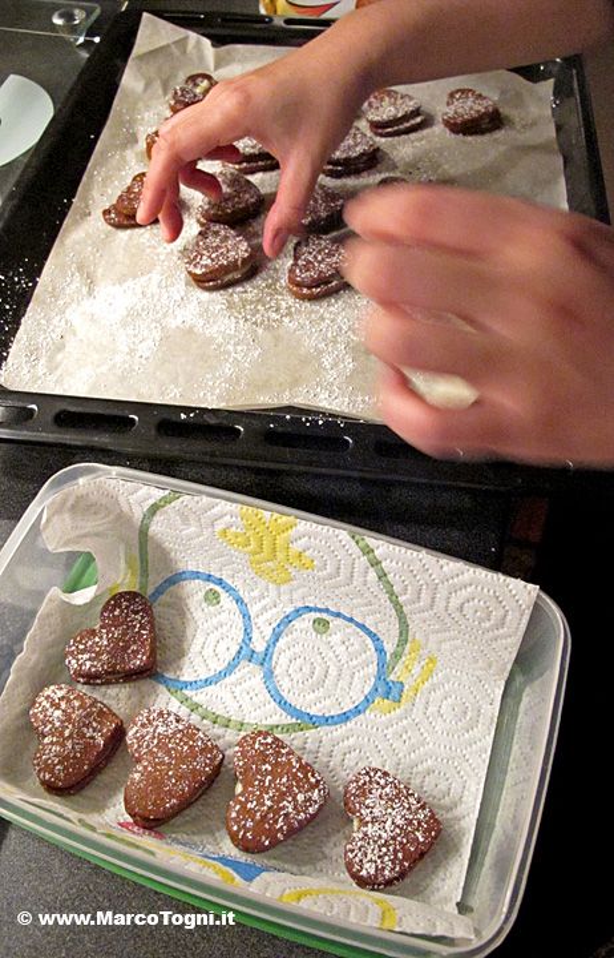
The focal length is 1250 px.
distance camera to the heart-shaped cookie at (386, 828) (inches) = 20.3
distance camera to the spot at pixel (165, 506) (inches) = 22.7
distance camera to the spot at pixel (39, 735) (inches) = 21.2
